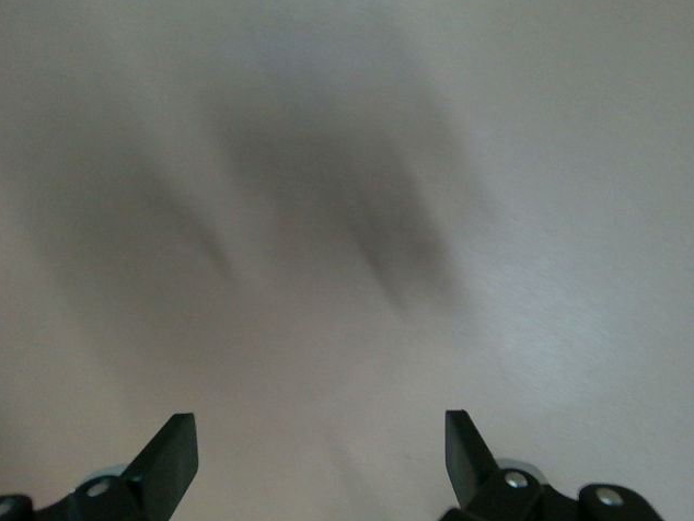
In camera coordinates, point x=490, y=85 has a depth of 22.0 cm.
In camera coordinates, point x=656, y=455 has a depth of 23.3 cm.
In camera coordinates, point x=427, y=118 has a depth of 22.9 cm.
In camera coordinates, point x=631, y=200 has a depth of 21.6 cm.
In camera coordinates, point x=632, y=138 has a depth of 21.1 cm.
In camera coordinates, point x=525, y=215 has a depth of 22.7 cm.
